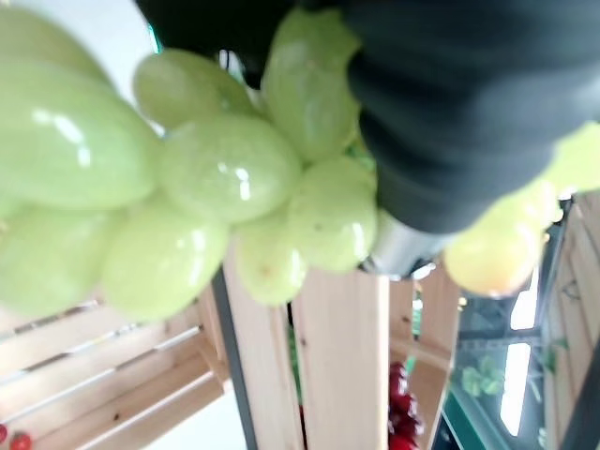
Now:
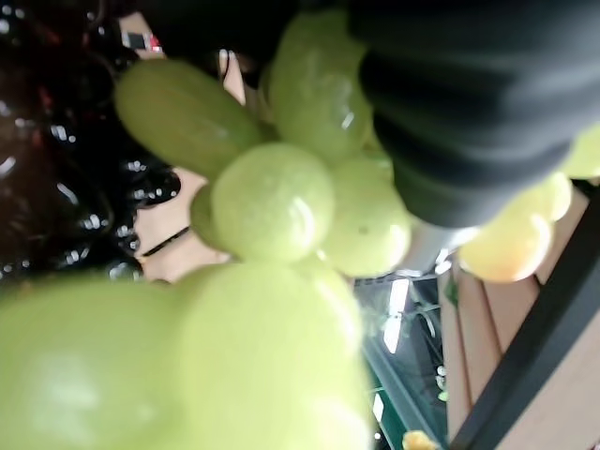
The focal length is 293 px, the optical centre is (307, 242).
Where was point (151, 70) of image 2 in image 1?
moved
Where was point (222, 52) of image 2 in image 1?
on the gripper
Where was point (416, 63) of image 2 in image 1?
on the gripper
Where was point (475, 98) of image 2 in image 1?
on the gripper
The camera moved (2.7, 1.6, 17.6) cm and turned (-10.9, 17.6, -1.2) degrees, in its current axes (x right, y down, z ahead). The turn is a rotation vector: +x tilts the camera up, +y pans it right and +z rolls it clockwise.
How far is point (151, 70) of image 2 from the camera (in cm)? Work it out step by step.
Same point in image 1: it moved, so can't triangulate
Depth by eye: about 7.1 cm
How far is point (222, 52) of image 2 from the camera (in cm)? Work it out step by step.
Same point in image 1: it moves with the camera, so can't triangulate
Depth by eye: about 8.5 cm
